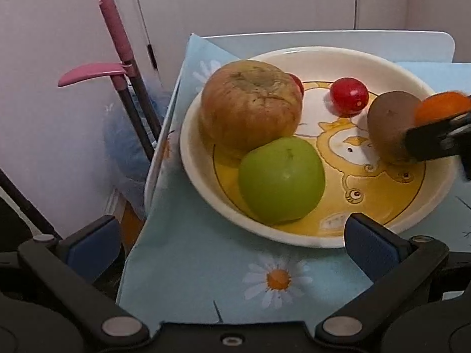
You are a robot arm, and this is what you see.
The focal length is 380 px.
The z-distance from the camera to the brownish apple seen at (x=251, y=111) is 23cm.
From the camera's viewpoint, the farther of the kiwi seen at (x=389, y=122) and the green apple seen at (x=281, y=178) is the kiwi.
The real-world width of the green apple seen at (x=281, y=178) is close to 5cm.
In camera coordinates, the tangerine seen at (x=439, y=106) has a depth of 17cm.
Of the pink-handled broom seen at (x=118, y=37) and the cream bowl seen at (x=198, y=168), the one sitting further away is the pink-handled broom.
